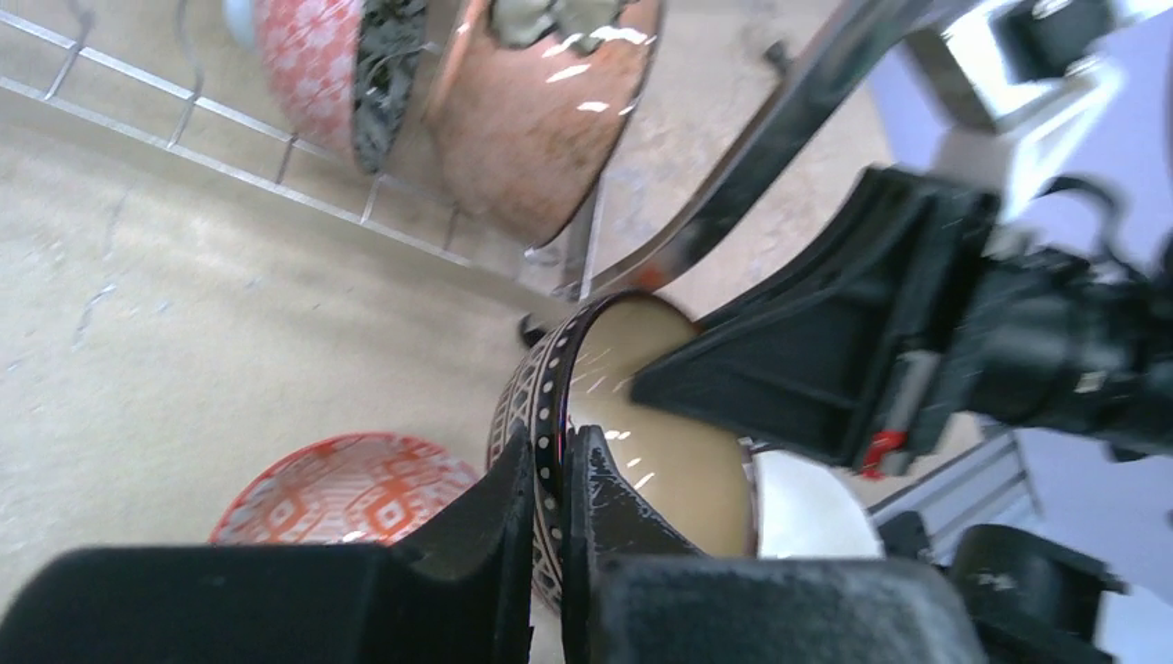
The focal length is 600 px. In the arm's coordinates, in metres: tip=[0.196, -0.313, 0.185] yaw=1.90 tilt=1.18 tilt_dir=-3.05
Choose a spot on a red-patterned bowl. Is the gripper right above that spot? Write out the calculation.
Red-patterned bowl: pixel (360, 487)
Where the gripper would land: (424, 469)
Error right in the picture ≈ -0.019 m
Error up in the picture ≈ -0.007 m
Picture right, in the arm's axes = (cos(yaw), sin(yaw)) = (cos(1.90), sin(1.90)) = (-0.323, 0.946)
Picture up, in the arm's axes = (-sin(yaw), cos(yaw)) = (-0.946, -0.323)
Move = error right × picture right + error up × picture up = -0.019 × (-0.323, 0.946) + (-0.007) × (-0.946, -0.323) = (0.013, -0.016) m
Goal = tip + move = (0.196, -0.313) + (0.013, -0.016) = (0.209, -0.329) m
Distance to move = √(0.013² + (-0.016)²) = 0.021 m
Lined up (within 0.02 m)? 0.021 ≥ 0.02, so no
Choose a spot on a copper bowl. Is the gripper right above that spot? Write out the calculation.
Copper bowl: pixel (531, 104)
Where the gripper would land: (424, 469)
Error right in the picture ≈ 0.002 m
Error up in the picture ≈ 0.121 m
Picture right, in the arm's axes = (cos(yaw), sin(yaw)) = (cos(1.90), sin(1.90)) = (-0.323, 0.946)
Picture up, in the arm's axes = (-sin(yaw), cos(yaw)) = (-0.946, -0.323)
Move = error right × picture right + error up × picture up = 0.002 × (-0.323, 0.946) + 0.121 × (-0.946, -0.323) = (-0.115, -0.037) m
Goal = tip + move = (0.196, -0.313) + (-0.115, -0.037) = (0.081, -0.350) m
Distance to move = √((-0.115)² + (-0.037)²) = 0.121 m
Lined up (within 0.02 m)? 0.121 ≥ 0.02, so no
